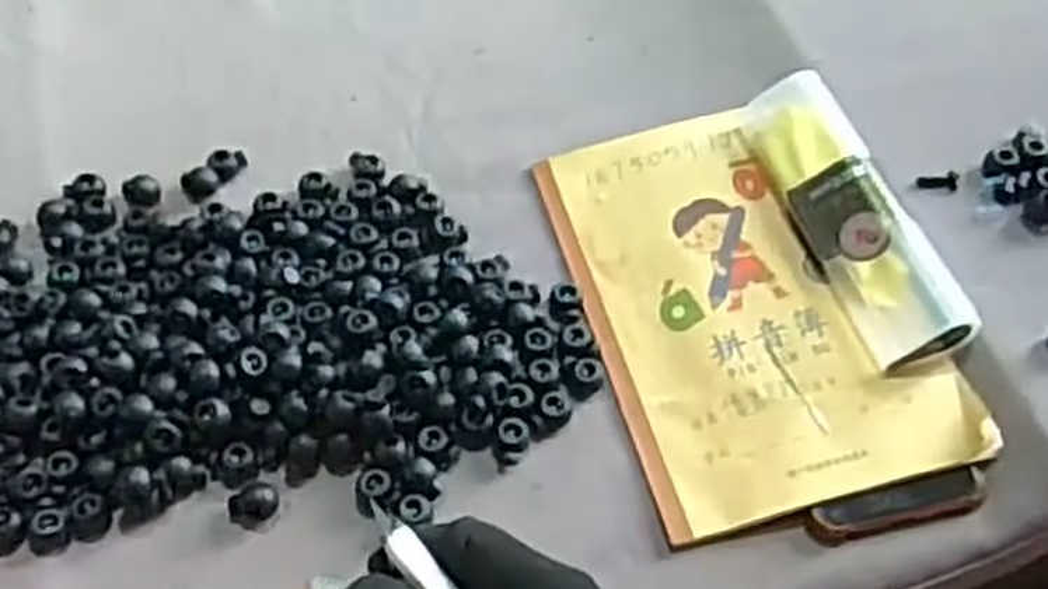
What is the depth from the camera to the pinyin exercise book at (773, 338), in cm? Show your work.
Edges: (693, 118), (836, 499)
Actual size across the view ~ 18.3 cm
Apparent size = sqrt((836 - 693)**2 + (499 - 118)**2) = 407 px
Focal length ~ 1100 px
Distance = focal length * actual size / apparent size = 1100 * 18.3 / 407 = 49.5 cm
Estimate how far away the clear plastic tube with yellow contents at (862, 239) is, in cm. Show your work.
Edges: (762, 92), (940, 358)
Actual size across the view ~ 14.8 cm
Apparent size = sqrt((940 - 762)**2 + (358 - 92)**2) = 320 px
Distance = focal length * actual size / apparent size = 1100 * 14.8 / 320 = 50.9 cm
